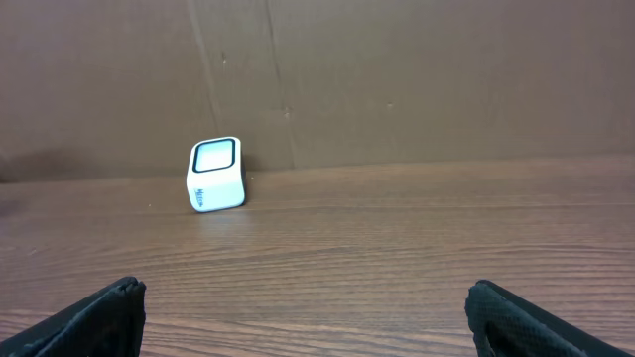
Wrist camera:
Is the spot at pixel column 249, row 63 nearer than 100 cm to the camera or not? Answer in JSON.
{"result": true}
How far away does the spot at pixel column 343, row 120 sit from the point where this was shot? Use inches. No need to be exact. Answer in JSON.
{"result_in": 24}
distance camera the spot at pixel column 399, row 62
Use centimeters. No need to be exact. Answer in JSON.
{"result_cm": 54}
